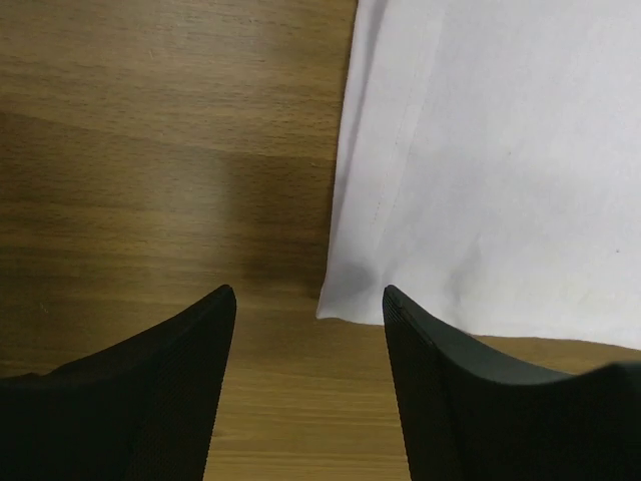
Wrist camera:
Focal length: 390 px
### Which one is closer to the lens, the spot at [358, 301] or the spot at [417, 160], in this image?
the spot at [417, 160]

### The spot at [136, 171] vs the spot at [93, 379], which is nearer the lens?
the spot at [93, 379]

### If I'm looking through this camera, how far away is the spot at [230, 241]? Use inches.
6.1 inches

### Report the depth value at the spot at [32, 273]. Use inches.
6.3 inches

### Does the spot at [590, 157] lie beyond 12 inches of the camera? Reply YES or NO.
NO

